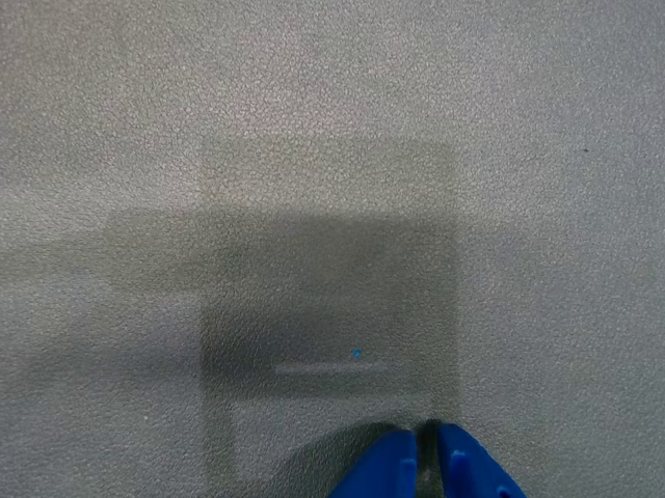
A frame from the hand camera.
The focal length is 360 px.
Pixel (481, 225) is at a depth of 4.7cm.
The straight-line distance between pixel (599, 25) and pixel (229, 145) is 5.2cm.
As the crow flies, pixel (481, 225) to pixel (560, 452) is 3.3cm.
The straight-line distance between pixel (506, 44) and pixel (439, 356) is 4.1cm.
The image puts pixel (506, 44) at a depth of 4.6cm.
